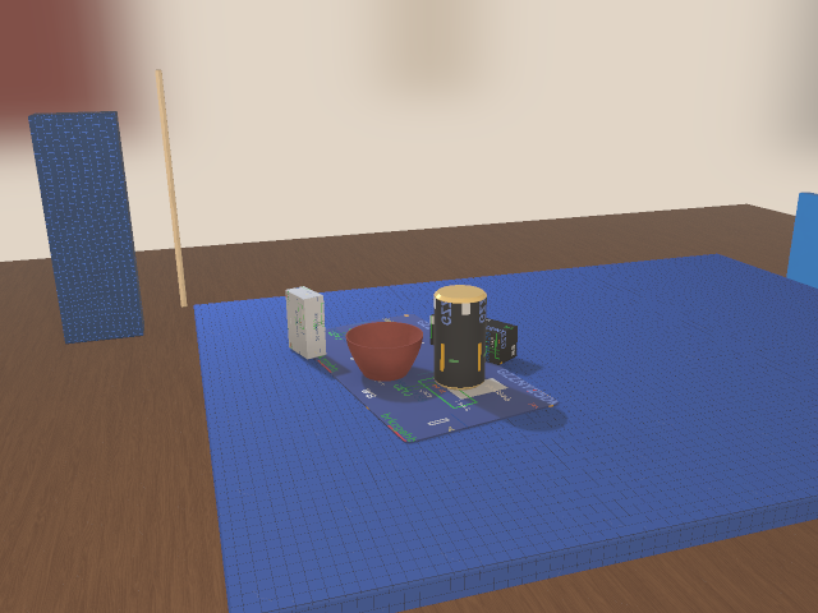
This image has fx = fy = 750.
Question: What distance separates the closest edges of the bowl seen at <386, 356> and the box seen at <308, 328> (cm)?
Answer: 6

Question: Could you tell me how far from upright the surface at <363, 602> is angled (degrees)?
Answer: 1

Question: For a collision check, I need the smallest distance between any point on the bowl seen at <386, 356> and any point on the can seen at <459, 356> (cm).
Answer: 2

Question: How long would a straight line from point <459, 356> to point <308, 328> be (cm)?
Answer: 23

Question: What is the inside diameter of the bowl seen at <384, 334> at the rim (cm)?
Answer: 10

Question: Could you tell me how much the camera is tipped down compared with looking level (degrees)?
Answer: 18

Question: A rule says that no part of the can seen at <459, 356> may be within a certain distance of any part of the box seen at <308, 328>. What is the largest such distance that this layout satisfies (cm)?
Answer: 17

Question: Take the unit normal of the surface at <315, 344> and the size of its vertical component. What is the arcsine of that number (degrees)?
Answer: 0

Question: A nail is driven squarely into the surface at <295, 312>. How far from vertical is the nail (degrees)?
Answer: 90

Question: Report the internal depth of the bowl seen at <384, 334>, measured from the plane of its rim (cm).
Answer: 5

